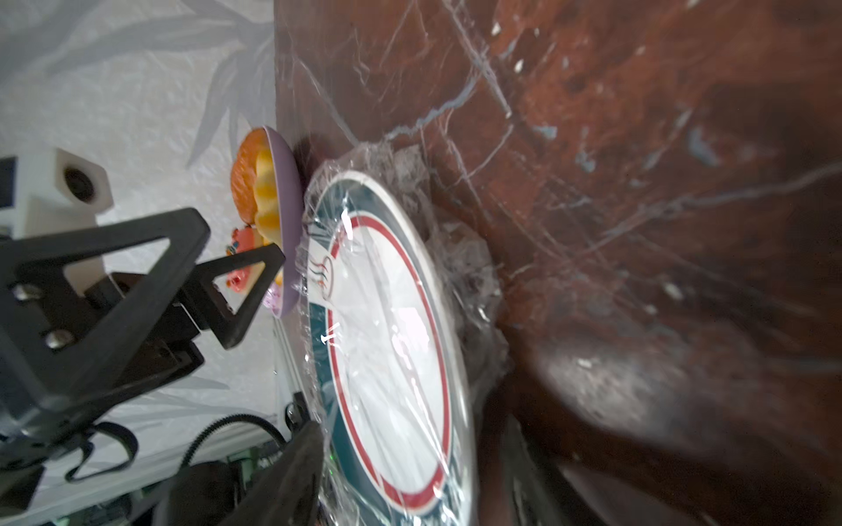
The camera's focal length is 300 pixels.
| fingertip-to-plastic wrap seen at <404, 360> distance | 0.04 metres |
